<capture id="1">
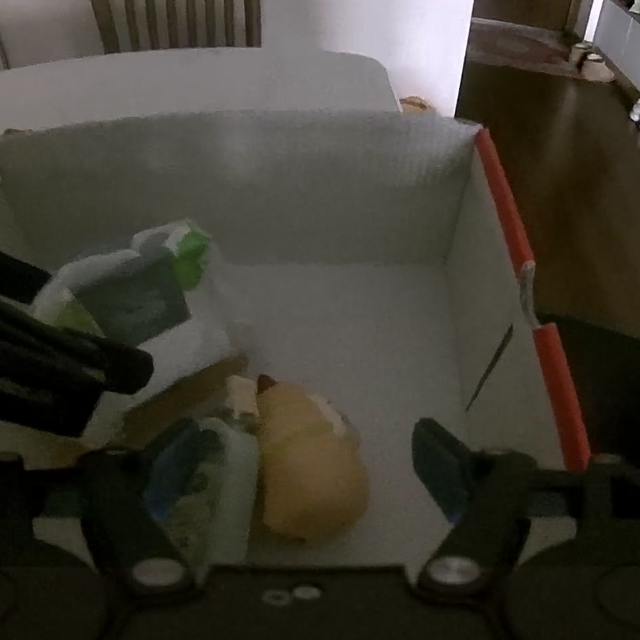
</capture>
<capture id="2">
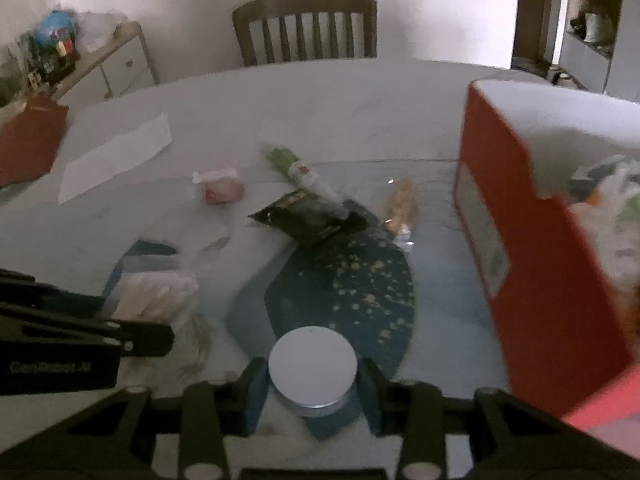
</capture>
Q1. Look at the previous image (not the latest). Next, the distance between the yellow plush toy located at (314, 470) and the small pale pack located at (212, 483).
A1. 4.0 cm

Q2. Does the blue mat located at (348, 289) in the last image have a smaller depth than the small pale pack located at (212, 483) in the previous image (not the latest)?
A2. no

